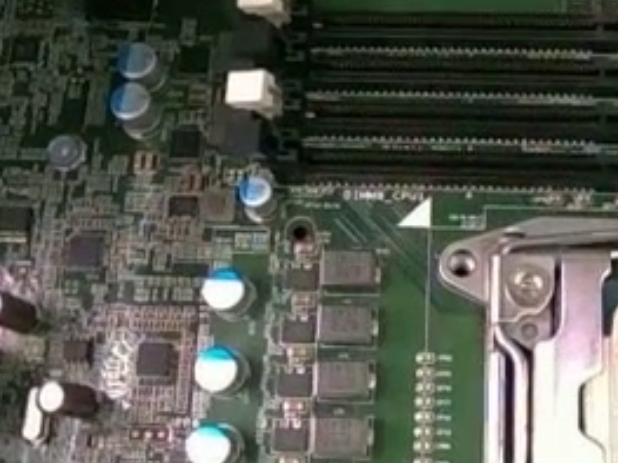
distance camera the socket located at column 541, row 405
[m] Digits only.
0.166
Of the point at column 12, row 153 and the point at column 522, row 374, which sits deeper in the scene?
point at column 12, row 153
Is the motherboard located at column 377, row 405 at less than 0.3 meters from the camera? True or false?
True
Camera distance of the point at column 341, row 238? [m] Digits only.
0.185
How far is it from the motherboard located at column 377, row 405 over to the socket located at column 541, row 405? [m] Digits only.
0.031
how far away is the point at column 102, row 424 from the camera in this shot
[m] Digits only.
0.183
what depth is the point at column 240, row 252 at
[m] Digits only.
0.188
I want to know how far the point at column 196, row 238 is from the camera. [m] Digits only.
0.190
